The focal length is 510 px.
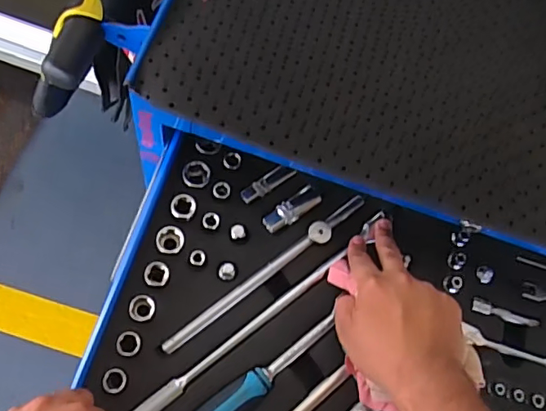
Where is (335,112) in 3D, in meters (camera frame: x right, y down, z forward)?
(0.057, -0.086, 0.469)

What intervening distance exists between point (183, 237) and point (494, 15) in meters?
0.39

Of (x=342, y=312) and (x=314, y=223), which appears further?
(x=314, y=223)

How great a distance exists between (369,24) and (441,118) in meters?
0.12

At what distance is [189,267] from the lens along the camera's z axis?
478 mm

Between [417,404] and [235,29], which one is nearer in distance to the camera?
[417,404]

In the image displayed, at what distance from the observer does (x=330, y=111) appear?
0.47 m

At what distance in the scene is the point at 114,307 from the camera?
17.61 inches

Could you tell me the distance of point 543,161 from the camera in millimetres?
488

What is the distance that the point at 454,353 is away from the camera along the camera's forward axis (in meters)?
0.40

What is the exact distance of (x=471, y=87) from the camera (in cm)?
50.3

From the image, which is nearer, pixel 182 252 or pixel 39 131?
pixel 182 252

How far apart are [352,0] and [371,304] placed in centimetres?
30.6

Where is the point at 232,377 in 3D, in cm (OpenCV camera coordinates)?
(-3.6, 15.2, 45.1)

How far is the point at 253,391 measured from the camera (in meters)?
0.45

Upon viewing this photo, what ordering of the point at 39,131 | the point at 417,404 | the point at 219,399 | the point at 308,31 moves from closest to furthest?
the point at 417,404, the point at 219,399, the point at 308,31, the point at 39,131

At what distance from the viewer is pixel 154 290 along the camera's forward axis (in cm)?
46.2

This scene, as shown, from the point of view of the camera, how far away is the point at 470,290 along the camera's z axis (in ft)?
1.70

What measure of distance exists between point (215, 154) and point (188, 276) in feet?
0.41

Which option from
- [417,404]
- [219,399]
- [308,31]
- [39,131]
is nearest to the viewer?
[417,404]

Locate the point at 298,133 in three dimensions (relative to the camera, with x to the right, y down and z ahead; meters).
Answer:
(0.023, -0.064, 0.455)

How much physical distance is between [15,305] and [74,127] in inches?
19.40

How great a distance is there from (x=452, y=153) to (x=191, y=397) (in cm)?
32.2
